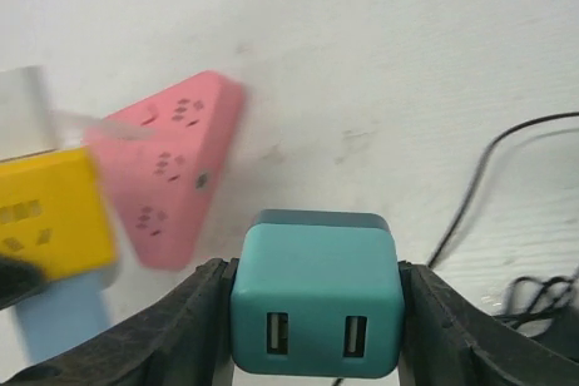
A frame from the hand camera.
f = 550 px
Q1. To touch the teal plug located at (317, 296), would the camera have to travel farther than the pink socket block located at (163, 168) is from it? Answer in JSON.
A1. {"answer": "no"}

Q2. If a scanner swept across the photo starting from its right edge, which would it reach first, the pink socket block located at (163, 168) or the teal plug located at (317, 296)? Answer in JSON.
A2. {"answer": "the teal plug"}

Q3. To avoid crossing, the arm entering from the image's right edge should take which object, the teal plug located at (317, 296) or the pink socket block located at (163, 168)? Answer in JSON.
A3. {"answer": "the teal plug"}

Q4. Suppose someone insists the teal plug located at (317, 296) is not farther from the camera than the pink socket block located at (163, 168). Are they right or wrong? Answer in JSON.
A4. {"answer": "right"}

